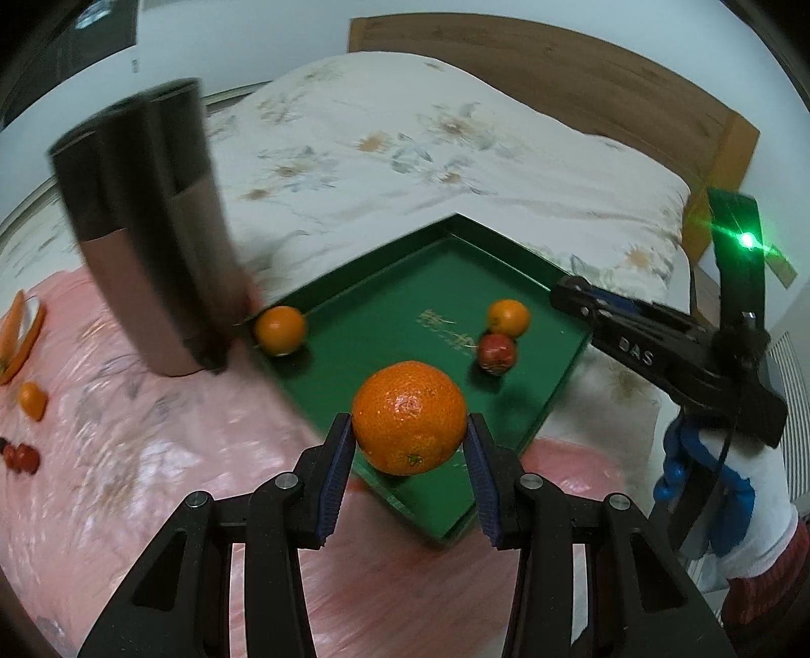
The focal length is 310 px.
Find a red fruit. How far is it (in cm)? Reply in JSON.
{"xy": [496, 348], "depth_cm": 23.3}
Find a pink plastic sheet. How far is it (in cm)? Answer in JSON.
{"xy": [409, 604], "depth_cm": 12.8}
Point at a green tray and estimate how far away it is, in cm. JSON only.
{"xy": [417, 298], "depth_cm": 30.3}
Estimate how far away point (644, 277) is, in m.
0.358
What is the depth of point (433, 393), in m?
0.107
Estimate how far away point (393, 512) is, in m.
0.169
